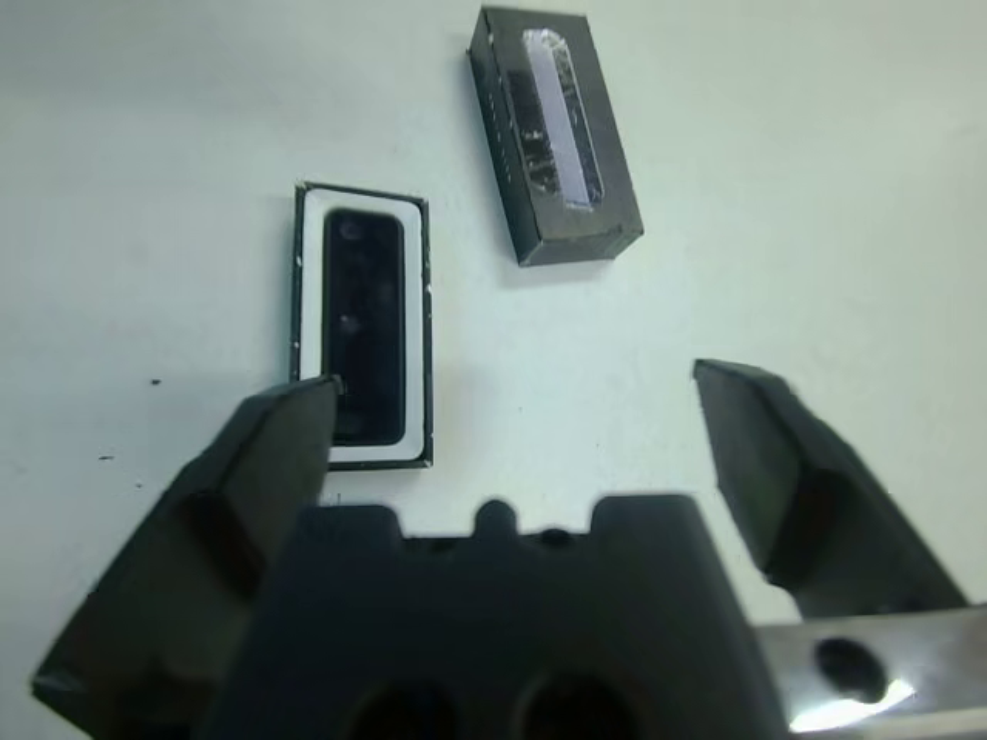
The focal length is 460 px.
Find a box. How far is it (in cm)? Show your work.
Location: (310, 309)
Endpoints: (359, 188), (363, 467)
Size in the image = √((363 − 359)² + (467 − 188)²) = 279 px
True size ≈ 10.5 cm
Distance from the camera = focal length × true size / size in the image = 460 × 10.5 / 279 = 17.3 cm
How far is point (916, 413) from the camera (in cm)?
28.1
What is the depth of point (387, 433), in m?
0.165
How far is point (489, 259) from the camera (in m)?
0.209
